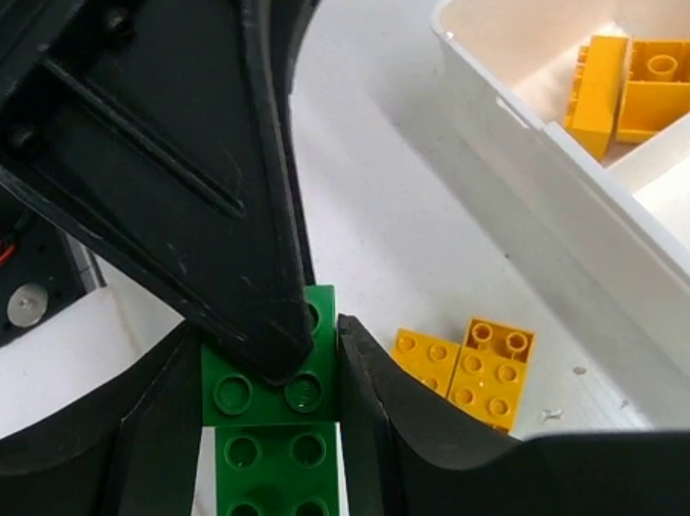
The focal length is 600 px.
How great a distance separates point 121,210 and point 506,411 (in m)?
0.215

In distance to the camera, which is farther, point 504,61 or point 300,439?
point 504,61

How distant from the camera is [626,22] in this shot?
14.73 inches

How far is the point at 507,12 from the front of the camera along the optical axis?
325 mm

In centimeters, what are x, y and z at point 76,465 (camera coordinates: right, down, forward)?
(-2.9, 2.2, 6.2)

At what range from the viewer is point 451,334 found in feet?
1.082

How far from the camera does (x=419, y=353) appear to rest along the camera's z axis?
300 mm

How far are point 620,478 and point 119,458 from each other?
0.192 feet

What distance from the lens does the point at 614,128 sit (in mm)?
338

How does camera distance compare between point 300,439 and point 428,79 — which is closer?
point 300,439

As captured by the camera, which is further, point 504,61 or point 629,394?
point 504,61

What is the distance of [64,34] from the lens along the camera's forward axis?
0.109 meters

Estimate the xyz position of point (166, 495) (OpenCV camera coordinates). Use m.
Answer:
(-0.029, 0.038, 0.094)

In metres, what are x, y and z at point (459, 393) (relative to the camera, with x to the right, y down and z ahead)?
(0.053, 0.064, 0.289)

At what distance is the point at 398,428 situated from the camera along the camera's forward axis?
8.2 cm

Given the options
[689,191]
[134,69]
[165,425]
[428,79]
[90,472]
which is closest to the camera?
[90,472]

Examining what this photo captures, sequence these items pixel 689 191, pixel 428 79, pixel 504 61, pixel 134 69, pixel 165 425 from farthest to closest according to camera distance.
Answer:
pixel 428 79
pixel 504 61
pixel 689 191
pixel 134 69
pixel 165 425

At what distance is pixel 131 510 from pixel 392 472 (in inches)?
1.39

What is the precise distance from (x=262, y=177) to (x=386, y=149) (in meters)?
0.266

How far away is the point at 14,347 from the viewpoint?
0.374 meters

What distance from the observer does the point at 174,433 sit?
10.1 cm

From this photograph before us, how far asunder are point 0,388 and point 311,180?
238 millimetres

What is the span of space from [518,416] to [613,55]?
0.657ft
